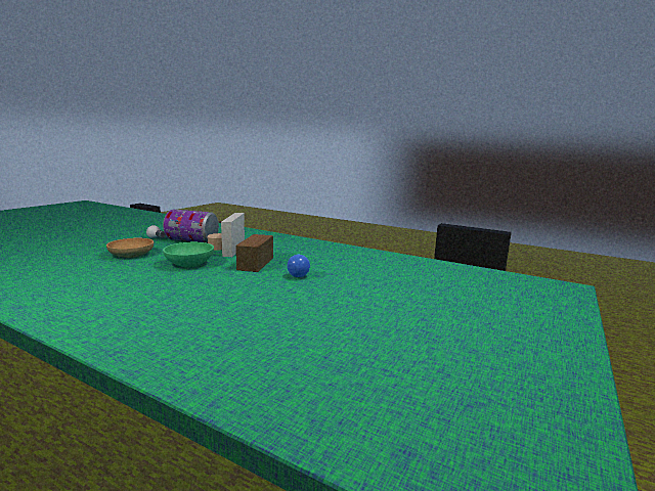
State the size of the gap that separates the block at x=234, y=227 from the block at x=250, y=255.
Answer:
0.04 m
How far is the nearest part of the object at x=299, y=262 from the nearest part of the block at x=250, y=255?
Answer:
0.06 m
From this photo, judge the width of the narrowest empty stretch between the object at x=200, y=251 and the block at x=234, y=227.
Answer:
0.03 m
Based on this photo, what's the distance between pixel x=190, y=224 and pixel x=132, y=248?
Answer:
0.13 m
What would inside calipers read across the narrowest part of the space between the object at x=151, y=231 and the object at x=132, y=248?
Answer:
0.07 m
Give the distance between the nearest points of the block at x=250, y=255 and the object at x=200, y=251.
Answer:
0.06 m
